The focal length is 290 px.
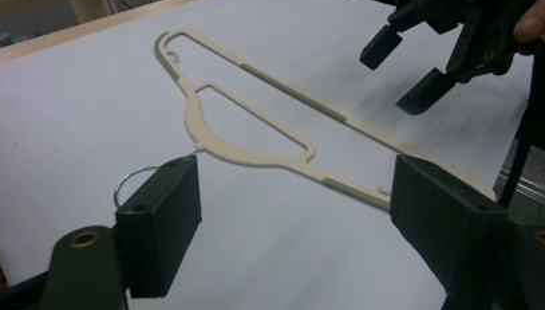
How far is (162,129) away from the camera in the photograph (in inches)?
10.78

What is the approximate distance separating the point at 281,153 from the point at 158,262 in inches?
7.64

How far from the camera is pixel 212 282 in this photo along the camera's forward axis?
18.0 cm

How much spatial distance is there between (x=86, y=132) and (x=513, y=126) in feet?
1.392

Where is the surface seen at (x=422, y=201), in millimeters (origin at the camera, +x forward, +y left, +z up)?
(82, -43, -13)

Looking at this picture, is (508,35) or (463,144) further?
(463,144)

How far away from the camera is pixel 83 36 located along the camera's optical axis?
1.292ft

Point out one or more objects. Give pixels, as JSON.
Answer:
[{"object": "hanger", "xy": [257, 122]}]

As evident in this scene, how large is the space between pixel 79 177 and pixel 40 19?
195.4cm

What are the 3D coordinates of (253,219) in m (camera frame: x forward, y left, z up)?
(0.212, 0.014, -0.047)

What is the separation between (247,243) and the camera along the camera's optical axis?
0.198 metres

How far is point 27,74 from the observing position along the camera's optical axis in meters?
0.328

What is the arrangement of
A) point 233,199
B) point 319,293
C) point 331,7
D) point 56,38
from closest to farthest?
point 319,293
point 233,199
point 56,38
point 331,7

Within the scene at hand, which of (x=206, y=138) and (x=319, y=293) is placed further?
(x=206, y=138)

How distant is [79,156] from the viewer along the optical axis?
24.6 centimetres

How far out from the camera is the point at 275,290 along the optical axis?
178mm

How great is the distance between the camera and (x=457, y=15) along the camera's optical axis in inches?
9.69

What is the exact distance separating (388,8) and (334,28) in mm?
150
